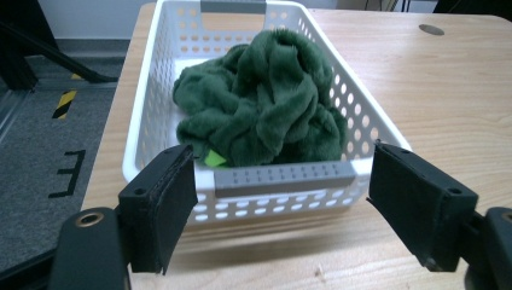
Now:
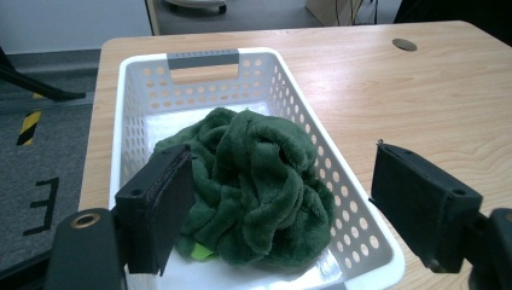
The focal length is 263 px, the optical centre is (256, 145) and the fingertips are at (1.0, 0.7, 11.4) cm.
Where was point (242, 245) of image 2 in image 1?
[254, 147]
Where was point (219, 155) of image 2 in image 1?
[240, 67]
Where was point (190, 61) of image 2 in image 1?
[220, 6]
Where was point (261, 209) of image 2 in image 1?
[275, 105]
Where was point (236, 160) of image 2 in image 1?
[256, 67]
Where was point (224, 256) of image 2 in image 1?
[235, 158]
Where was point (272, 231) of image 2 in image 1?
[284, 126]
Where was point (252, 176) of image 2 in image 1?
[270, 79]
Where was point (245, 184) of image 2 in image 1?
[263, 92]
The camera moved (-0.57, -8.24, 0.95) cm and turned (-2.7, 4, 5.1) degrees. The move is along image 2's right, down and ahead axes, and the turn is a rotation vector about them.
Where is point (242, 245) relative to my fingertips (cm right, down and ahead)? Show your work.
Match in image 1: (254, 147)
Lens distortion: small
Corrected for the turn = (254, 147) rotated by (2.7, -4, -5.1) degrees = (235, 136)
Disparity in y = 136 − 245 = -109 px
Pixels from centre = 136 − 145 = -9 px
Depth = (focal length × move down − pixels from centre × move ahead) / disparity = (263 × (-8.24) − (-9) × 0.95) / (-109) = (-2167.12 − (-8.55)) / (-109) = -2158.57 / (-109) = 19.8 cm
Right of the camera = (x − centre x) × depth / focal length = (242 − 256) × 19.8 / 263 = -1.1 cm
Down from the camera = (y − centre y) × depth / focal length = (245 − 145) × 19.8 / 263 = 7.5 cm
From the fingertips = (right, down, depth) − fingertips = (-1.1, 7.5, 19.8) − (1.0, 0.7, 11.4) = (-2.1, 6.8, 8.4) cm
Between the fingers? no
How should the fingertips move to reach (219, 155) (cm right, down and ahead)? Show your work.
Match in image 1: (240, 67)
Lens distortion: small
Corrected for the turn = (240, 67) rotated by (2.7, -4, -5.1) degrees = (213, 55)
Disparity in y = 55 − 155 = -100 px
Pixels from centre = 55 − 145 = -90 px
Depth = (focal length × move down − pixels from centre × move ahead) / disparity = (263 × (-8.24) − (-90) × 0.95) / (-100) = (-2167.12 − (-85.5)) / (-100) = -2081.62 / (-100) = 20.8 cm
Right of the camera = (x − centre x) × depth / focal length = (219 − 256) × 20.8 / 263 = -2.9 cm
Down from the camera = (y − centre y) × depth / focal length = (155 − 145) × 20.8 / 263 = 0.8 cm
From the fingertips = (right, down, depth) − fingertips = (-2.9, 0.8, 20.8) − (1.0, 0.7, 11.4) = (-3.9, 0.1, 9.4) cm
Between the fingers? no
